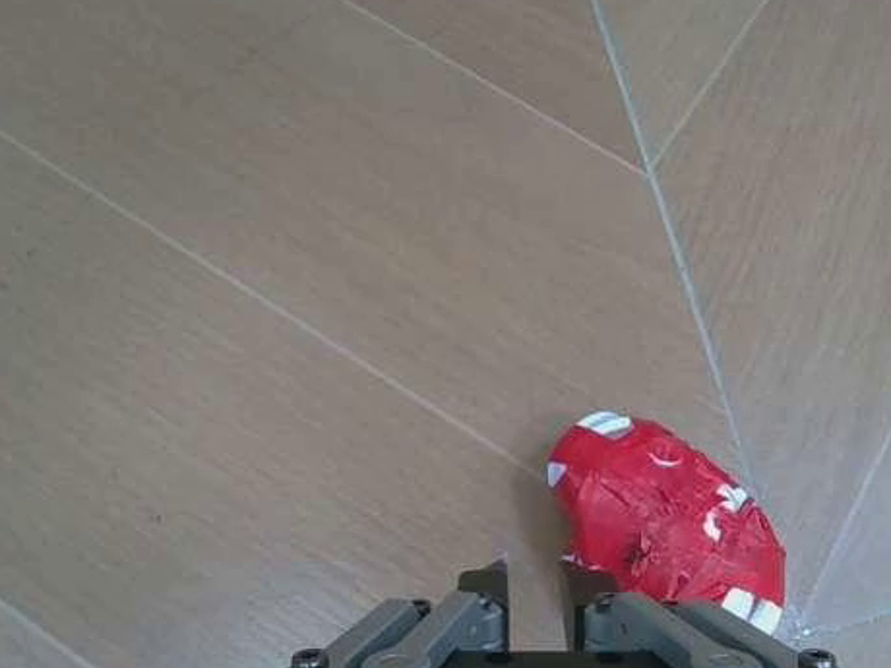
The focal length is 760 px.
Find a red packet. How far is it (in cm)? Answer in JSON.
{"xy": [667, 517], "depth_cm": 25.3}
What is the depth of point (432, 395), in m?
0.296
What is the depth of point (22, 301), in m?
0.291
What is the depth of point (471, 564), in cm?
27.9
